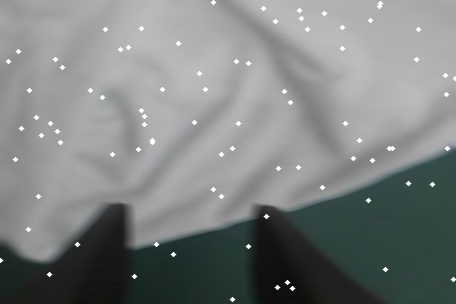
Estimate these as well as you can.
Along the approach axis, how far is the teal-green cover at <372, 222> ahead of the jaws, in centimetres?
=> 12.9
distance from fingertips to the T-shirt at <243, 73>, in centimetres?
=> 16.3
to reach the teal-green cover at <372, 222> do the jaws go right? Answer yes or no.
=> Yes.
